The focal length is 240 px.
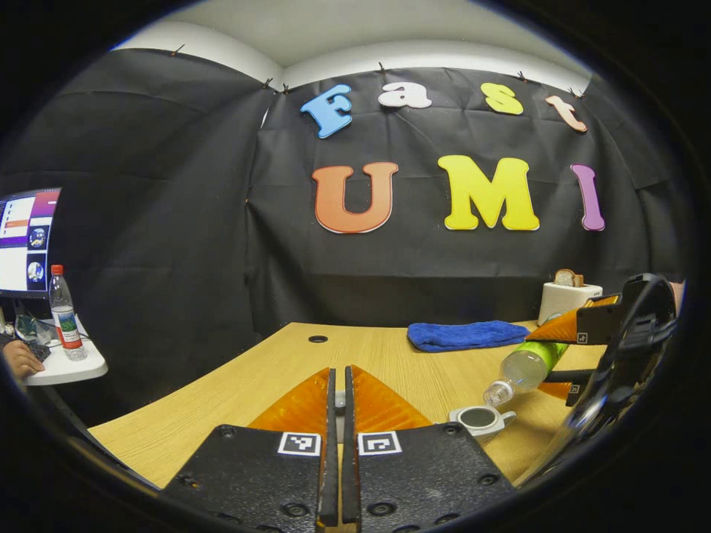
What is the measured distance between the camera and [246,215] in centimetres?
87.6

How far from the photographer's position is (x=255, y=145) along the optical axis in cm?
89.7

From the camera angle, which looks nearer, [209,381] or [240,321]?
[209,381]

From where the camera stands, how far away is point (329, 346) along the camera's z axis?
22.71 inches

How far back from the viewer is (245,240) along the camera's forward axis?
872 millimetres

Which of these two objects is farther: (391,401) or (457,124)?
(457,124)

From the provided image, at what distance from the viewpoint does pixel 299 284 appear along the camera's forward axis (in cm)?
85.5

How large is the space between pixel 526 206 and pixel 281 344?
92.1cm

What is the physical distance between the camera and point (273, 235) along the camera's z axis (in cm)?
85.8

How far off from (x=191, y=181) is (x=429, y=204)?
84.9 centimetres

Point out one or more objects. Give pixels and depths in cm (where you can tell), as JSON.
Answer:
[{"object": "green-labelled water bottle", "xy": [523, 366]}, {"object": "white toaster", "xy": [568, 296]}, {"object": "small side table", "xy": [64, 363]}, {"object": "blue towel", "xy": [464, 334], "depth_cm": 56.7}, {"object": "white teapot", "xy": [479, 420]}, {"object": "wooden table", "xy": [279, 377], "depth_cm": 38.3}]

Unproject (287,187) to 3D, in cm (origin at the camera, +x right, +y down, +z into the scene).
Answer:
(-26.6, -36.1, 87.2)

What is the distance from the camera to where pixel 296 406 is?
0.312 ft

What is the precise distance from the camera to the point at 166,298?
582mm

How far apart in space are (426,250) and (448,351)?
37.3 centimetres

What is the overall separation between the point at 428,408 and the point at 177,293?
790 millimetres

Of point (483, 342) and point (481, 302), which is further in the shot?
point (481, 302)

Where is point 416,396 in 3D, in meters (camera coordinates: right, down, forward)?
(0.105, 0.240, 0.325)
